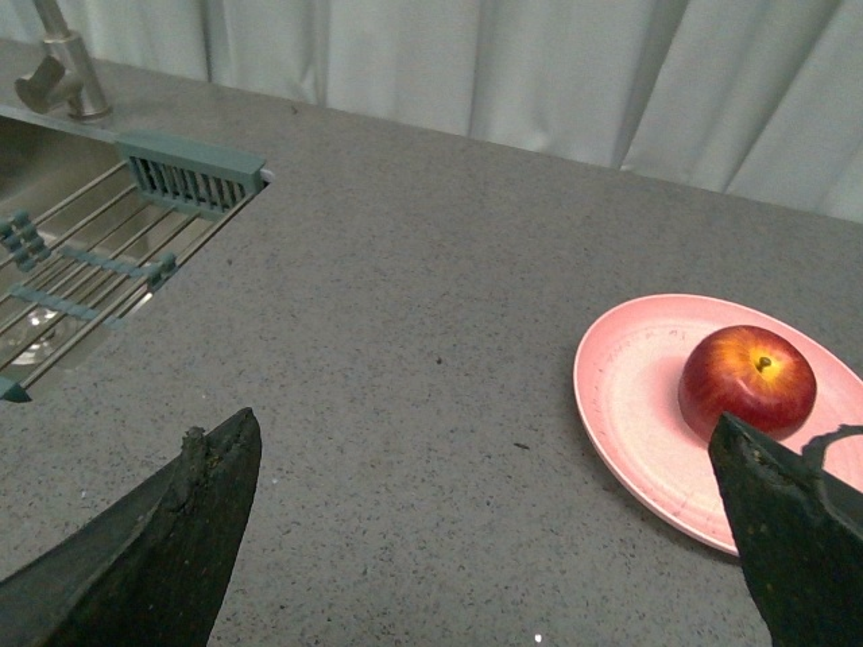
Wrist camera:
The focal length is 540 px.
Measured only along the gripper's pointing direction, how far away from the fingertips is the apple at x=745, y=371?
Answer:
20.1 cm
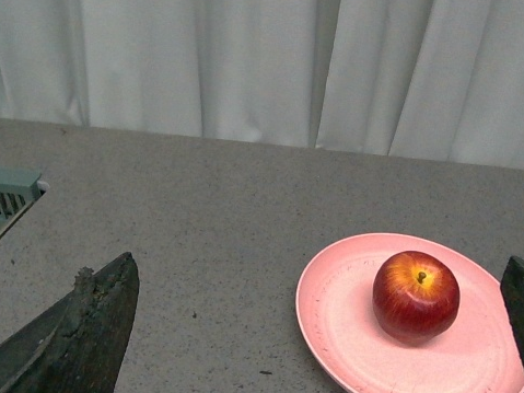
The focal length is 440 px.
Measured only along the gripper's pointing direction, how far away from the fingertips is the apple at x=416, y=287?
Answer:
21.3 cm
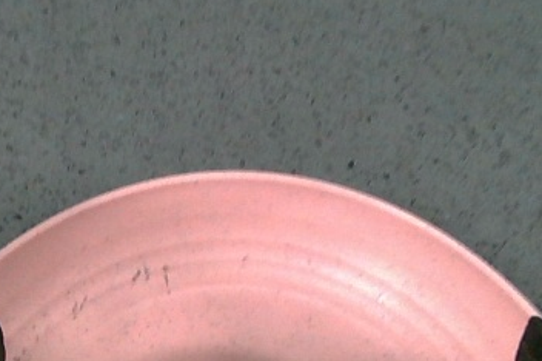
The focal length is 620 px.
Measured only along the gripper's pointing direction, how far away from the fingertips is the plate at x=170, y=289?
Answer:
8.5 cm
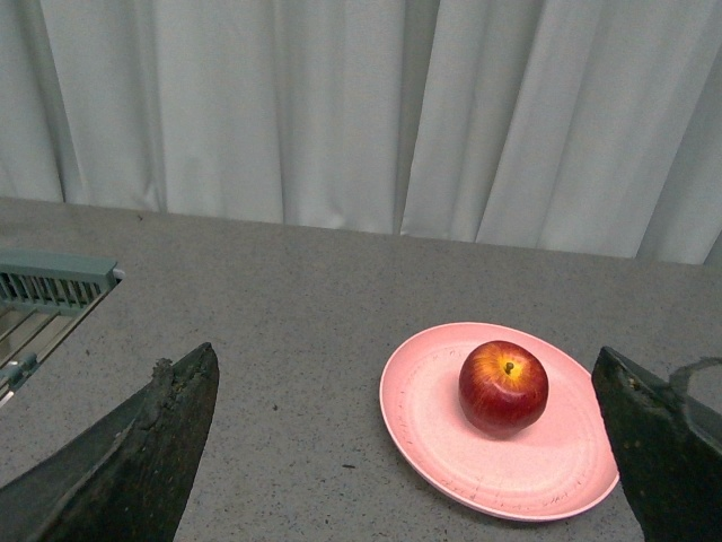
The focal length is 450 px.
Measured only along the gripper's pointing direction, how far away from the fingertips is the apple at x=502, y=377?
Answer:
21.4 cm
